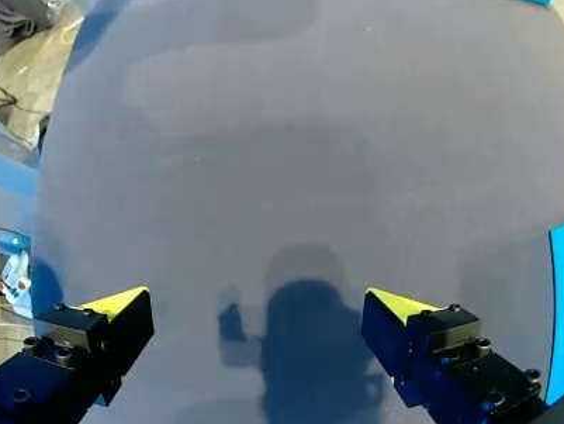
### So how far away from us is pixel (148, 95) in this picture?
It's about 31.4 centimetres away.

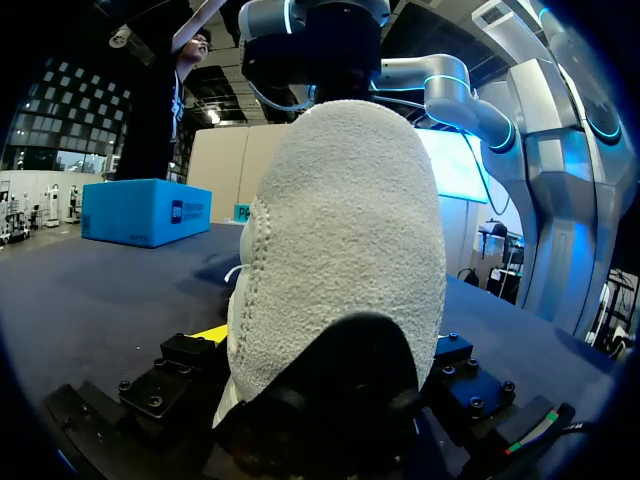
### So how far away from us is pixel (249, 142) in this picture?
It's about 222.6 centimetres away.

